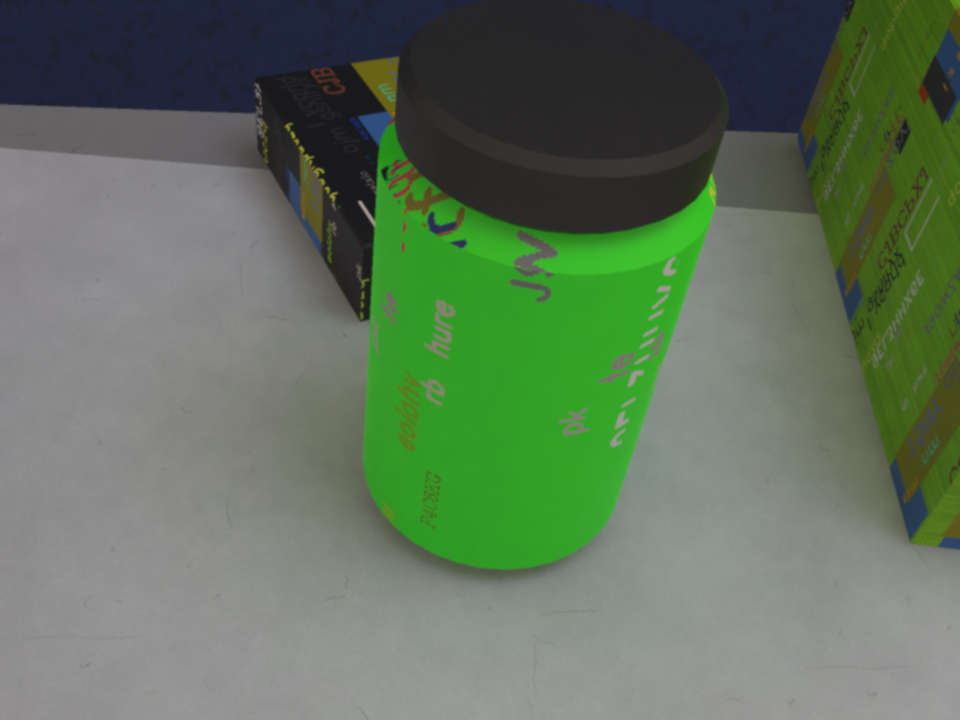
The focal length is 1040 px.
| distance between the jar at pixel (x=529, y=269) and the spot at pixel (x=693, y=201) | 33 mm |
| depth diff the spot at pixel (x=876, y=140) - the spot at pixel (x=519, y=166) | 154 mm |
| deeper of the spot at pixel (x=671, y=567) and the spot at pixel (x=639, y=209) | The spot at pixel (x=671, y=567) |
